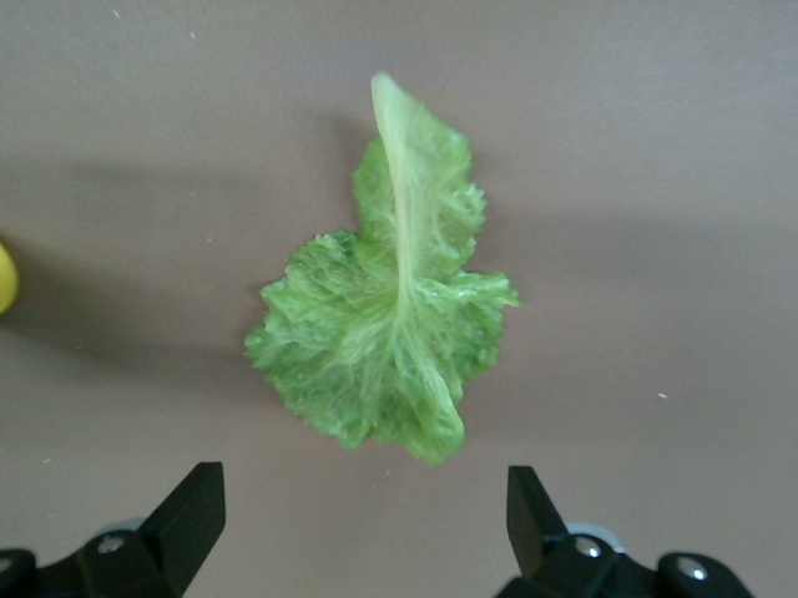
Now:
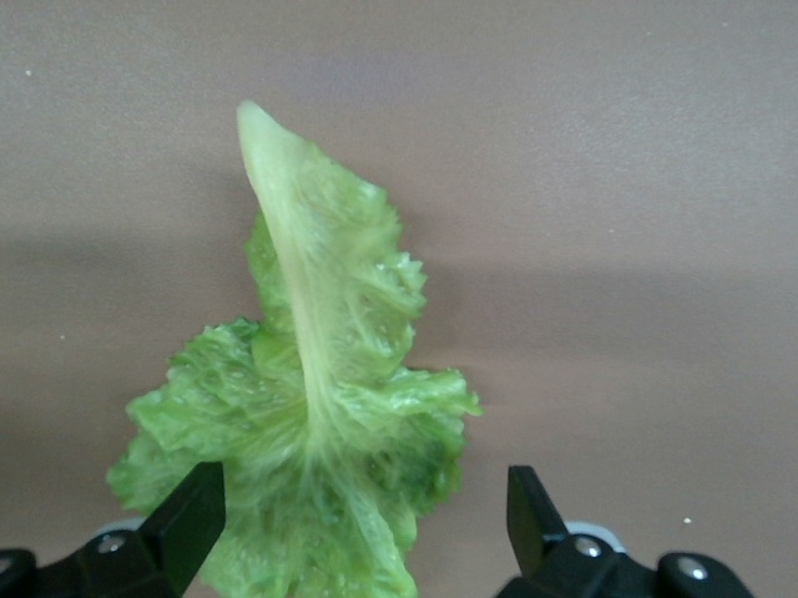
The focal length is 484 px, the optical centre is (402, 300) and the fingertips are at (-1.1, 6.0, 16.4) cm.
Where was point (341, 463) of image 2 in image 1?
[415, 337]
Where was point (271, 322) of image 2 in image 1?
[367, 232]
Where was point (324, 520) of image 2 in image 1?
[401, 376]
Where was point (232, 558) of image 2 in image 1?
[329, 405]
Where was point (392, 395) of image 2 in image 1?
[456, 287]
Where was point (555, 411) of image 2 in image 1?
[571, 308]
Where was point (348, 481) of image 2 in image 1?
[419, 350]
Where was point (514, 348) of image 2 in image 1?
[544, 259]
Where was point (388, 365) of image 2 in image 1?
[453, 266]
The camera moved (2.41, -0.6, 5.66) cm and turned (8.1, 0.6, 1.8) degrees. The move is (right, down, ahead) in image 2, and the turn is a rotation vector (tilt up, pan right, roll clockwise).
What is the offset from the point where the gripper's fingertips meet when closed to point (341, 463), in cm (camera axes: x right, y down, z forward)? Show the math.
Match in image 1: (415, 337)
Lens distortion: small
With the camera's turn undone = (415, 337) rotated by (-8.1, -0.6, -1.8) degrees = (412, 407)
Disparity in x = 412 - 341 = 71 px
Pixels from centre = 412 - 402 = 10 px
Depth = (focal length * move right - pixels from centre * move ahead) / disparity = (484 * 2.41 - 10 * 5.66) / 71 = (1166.44 - 56.6) / 71 = 1109.84 / 71 = 15.6 cm
Right of the camera = (x - centre x) * depth / focal length = (341 - 402) * 15.6 / 484 = -2.0 cm
Down from the camera = (y - centre y) * depth / focal length = (463 - 300) * 15.6 / 484 = 5.3 cm
Offset = (right, down, depth) - fingertips = (-2.0, 5.3, 15.6) - (-1.1, 6.0, 16.4) = (-0.9, -0.7, -0.8) cm
Is that point where the fingertips would close? yes
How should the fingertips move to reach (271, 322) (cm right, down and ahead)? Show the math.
Match in image 1: (367, 232)
Lens distortion: small
With the camera's turn undone = (367, 232) rotated by (-8.1, -0.6, -1.8) degrees = (361, 302)
Disparity in x = 361 - 271 = 90 px
Pixels from centre = 361 - 402 = -41 px
Depth = (focal length * move right - pixels from centre * move ahead) / disparity = (484 * 2.41 - (-41) * 5.66) / 90 = (1166.44 - (-232.06)) / 90 = 1398.5 / 90 = 15.5 cm
Right of the camera = (x - centre x) * depth / focal length = (271 - 402) * 15.5 / 484 = -4.2 cm
Down from the camera = (y - centre y) * depth / focal length = (322 - 300) * 15.5 / 484 = 0.7 cm
Offset = (right, down, depth) - fingertips = (-4.2, 0.7, 15.5) - (-1.1, 6.0, 16.4) = (-3.1, -5.3, -0.9) cm
Is that point where the fingertips would close? no
